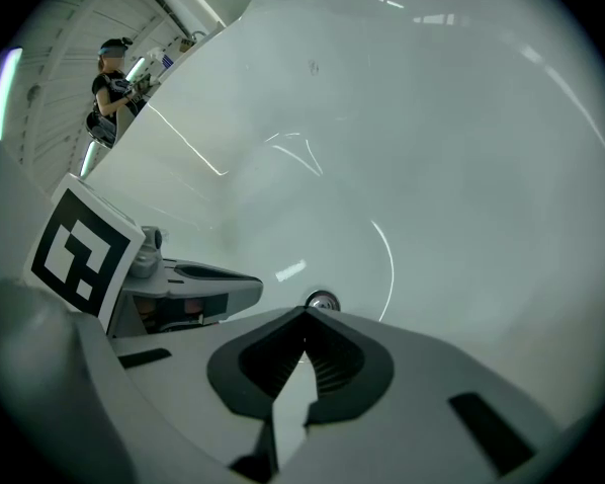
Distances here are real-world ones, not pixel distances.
The spot at pixel column 208, row 148 and the spot at pixel column 227, row 287 are 69.3cm apart.
The distance from the camera to the spot at pixel column 197, row 115 is 46.1cm.
In this image, the depth of the spot at pixel column 186, row 319 is roughly 10.1cm.
